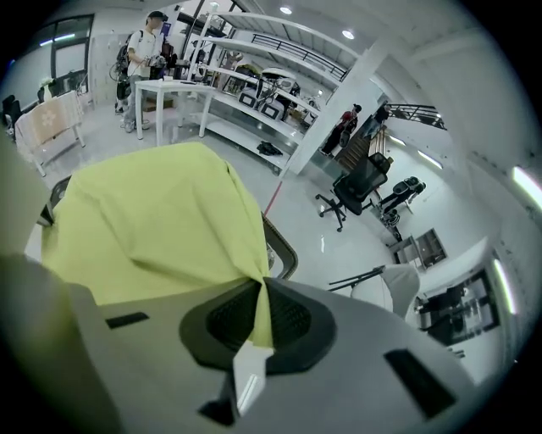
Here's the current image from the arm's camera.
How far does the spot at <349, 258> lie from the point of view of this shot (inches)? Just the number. 60.6
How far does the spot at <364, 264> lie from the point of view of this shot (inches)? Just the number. 64.4
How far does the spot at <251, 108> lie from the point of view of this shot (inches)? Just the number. 56.9
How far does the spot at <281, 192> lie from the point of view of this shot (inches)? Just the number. 65.8
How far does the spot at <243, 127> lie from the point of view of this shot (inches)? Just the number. 79.8
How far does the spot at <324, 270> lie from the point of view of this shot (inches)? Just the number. 49.0
